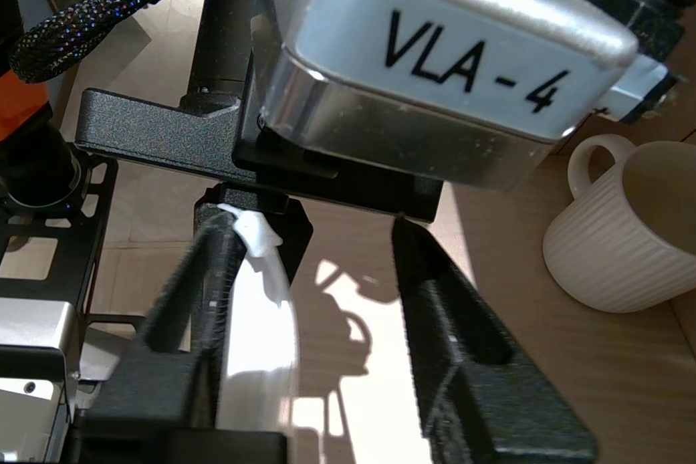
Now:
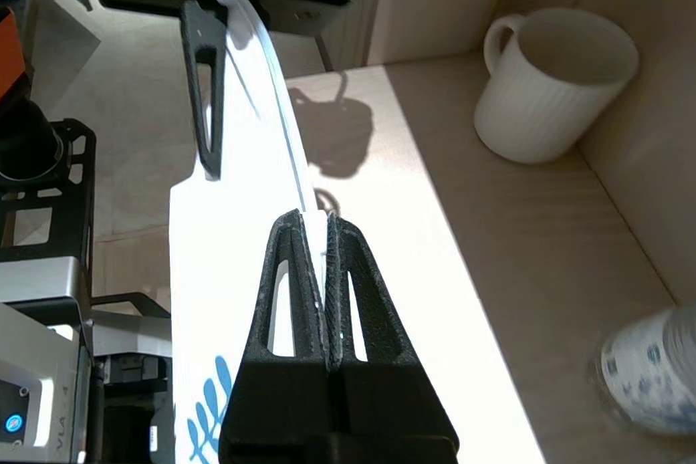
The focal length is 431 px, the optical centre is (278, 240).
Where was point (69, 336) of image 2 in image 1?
[48, 395]
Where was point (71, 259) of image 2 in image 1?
[66, 304]
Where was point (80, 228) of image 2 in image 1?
[83, 270]
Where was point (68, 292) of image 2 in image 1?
[56, 342]
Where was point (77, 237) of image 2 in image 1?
[78, 279]
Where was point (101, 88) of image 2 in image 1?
[143, 88]
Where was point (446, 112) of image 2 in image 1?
[508, 225]
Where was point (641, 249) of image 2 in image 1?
out of view
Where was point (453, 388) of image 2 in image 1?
out of view
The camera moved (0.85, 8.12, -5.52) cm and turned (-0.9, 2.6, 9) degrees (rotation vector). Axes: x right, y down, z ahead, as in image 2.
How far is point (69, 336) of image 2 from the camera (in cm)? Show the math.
In image 1: (48, 395)
Lens distortion: small
Without the rotation = (48, 395) rotated by (0.9, -2.6, -9) degrees = (51, 427)
Disparity in y = 427 - 336 = 91 px
Pixels from centre = 427 - 240 = 187 px
Depth = (focal length * move down - pixels from centre * move ahead) / disparity = (431 * 8.12 - 187 * (-5.52)) / 91 = (3499.72 - (-1032.24)) / 91 = 4531.96 / 91 = 49.8 cm
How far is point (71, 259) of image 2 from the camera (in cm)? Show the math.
In image 1: (66, 304)
Lens distortion: small
Without the rotation = (66, 304) rotated by (0.9, -2.6, -9) degrees = (54, 333)
Disparity in y = 333 - 259 = 74 px
Pixels from centre = 333 - 240 = 93 px
Depth = (focal length * move down - pixels from centre * move ahead) / disparity = (431 * 8.12 - 93 * (-5.52)) / 74 = (3499.72 - (-513.36)) / 74 = 4013.08 / 74 = 54.2 cm
